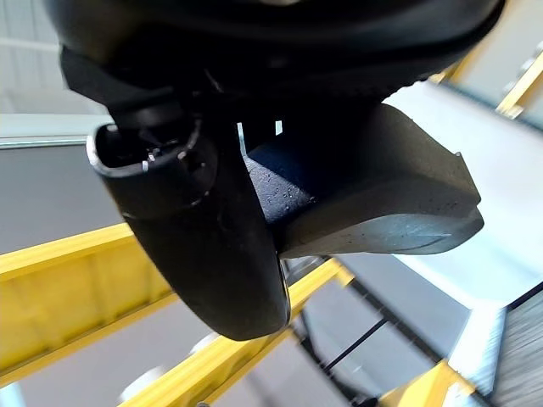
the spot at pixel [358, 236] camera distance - 10.6 centimeters
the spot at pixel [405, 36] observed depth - 5.5 centimeters
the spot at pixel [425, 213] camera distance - 10.4 centimeters
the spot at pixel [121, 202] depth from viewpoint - 6.8 centimeters
